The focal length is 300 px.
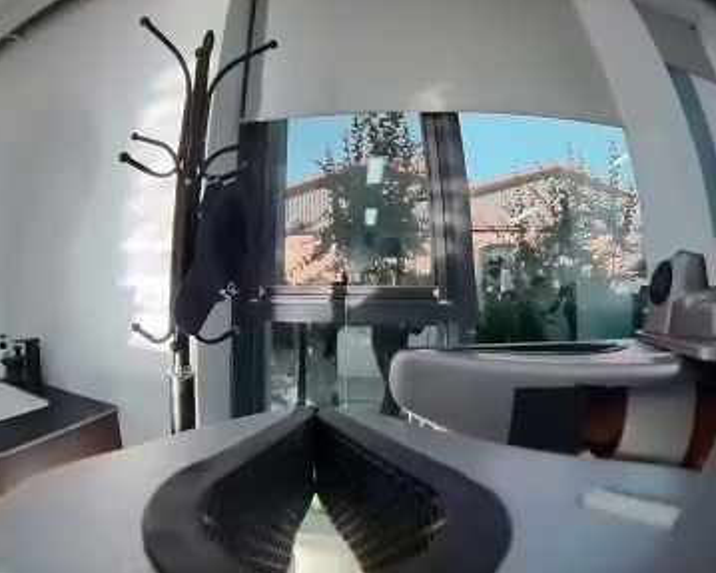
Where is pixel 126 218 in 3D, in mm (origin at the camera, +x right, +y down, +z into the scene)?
(-710, -205, 747)

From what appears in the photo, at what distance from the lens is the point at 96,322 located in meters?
0.737

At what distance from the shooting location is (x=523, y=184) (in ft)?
3.301

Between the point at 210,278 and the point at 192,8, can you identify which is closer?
the point at 210,278

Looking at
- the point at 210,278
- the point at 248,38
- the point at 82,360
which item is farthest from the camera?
the point at 248,38

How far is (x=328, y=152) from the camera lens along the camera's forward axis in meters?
1.026

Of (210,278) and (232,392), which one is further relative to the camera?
(232,392)

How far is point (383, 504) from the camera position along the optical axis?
76 mm

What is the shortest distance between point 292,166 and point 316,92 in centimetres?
28.4

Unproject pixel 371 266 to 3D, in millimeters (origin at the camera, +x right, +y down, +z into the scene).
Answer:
(48, -67, 1021)

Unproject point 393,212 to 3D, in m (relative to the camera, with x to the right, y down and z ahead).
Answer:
(0.127, -0.253, 1.025)

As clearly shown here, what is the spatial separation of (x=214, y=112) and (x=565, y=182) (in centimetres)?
125.4

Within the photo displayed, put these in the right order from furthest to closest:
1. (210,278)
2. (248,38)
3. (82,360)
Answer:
(248,38) → (82,360) → (210,278)

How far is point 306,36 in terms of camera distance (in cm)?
94.6

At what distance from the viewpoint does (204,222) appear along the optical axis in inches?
17.44

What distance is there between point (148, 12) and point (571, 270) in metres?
1.957

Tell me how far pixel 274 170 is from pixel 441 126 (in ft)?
2.066

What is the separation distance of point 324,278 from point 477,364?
941 millimetres

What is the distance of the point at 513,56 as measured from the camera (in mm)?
954

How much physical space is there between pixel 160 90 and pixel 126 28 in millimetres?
496

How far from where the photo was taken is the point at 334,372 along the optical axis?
1042 millimetres

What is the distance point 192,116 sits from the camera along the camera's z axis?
0.487m

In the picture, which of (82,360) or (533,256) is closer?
(82,360)
